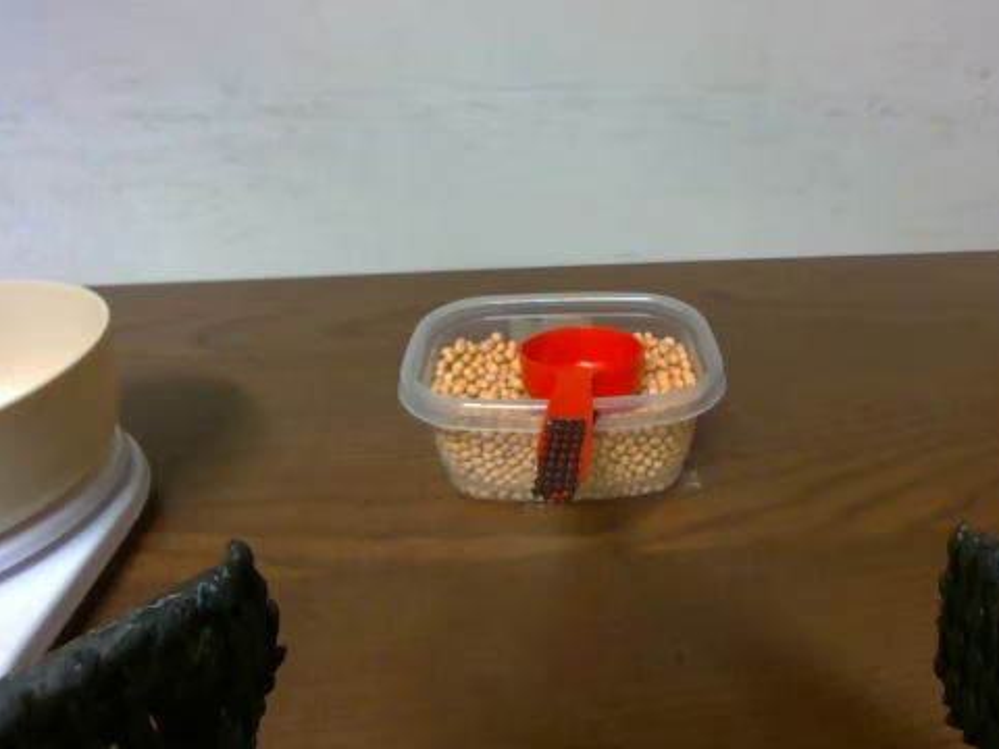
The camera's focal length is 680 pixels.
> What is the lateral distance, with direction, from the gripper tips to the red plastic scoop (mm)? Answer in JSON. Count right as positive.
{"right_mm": -7}
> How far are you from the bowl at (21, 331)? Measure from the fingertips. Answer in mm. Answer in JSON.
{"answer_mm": 387}
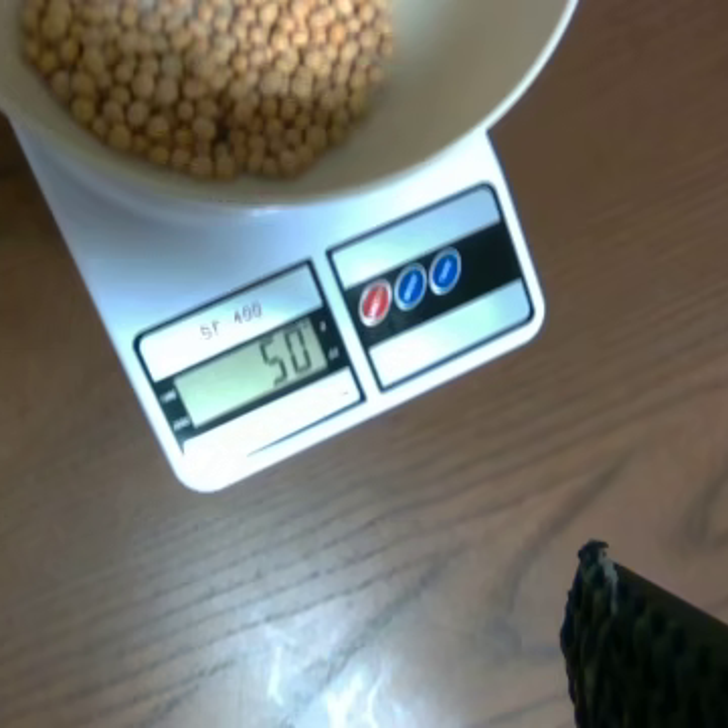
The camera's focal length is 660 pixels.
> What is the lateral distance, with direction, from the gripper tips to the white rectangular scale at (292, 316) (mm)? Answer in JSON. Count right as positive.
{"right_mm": 9}
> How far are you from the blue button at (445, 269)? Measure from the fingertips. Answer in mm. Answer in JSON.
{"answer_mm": 172}
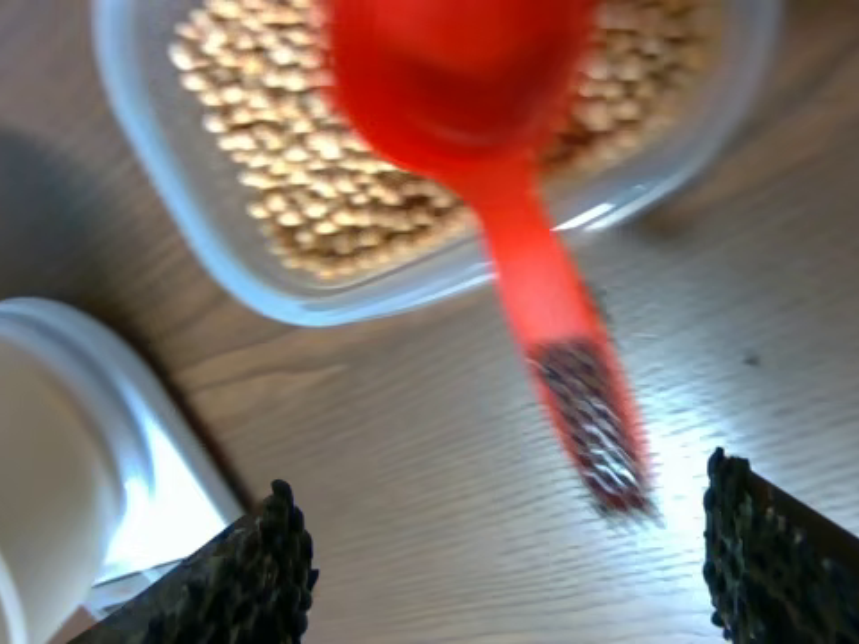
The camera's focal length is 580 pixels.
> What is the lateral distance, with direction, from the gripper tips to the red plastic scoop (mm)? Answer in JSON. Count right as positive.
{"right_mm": -9}
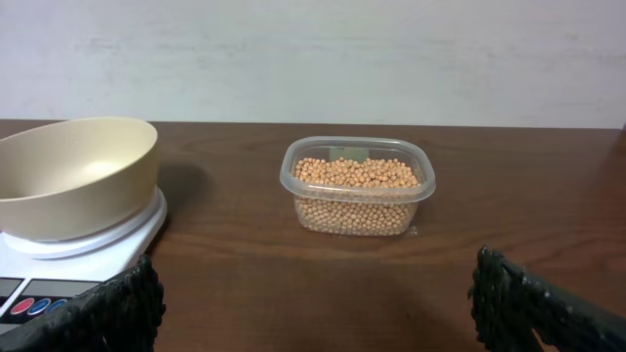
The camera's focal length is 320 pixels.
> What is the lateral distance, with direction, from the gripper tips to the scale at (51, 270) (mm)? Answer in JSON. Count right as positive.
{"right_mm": -233}
